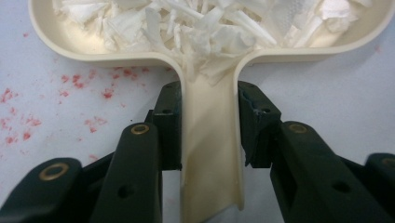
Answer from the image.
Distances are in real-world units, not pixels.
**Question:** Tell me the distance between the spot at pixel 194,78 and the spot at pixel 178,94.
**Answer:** 1.6 cm

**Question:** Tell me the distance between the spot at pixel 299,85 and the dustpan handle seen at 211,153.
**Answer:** 6.1 cm

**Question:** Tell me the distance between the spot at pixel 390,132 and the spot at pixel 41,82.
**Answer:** 19.4 cm

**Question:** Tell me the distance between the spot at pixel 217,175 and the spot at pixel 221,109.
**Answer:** 3.1 cm

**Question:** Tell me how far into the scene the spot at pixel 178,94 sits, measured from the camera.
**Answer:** 8.8 cm

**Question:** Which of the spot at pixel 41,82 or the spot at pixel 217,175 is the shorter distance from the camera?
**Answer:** the spot at pixel 217,175

